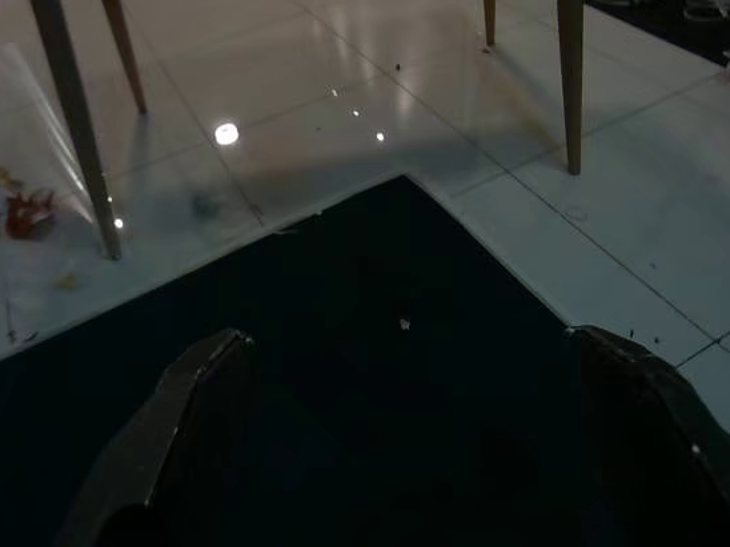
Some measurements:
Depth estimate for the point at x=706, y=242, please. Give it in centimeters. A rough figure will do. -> 104 centimeters.
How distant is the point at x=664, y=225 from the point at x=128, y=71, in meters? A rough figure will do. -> 1.31 meters.
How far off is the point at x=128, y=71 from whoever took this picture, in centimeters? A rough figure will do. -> 139 centimeters.
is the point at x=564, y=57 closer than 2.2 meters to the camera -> Yes.
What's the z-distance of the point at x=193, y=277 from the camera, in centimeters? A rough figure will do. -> 109 centimeters.
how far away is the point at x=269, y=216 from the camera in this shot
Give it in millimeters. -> 1184 millimeters.
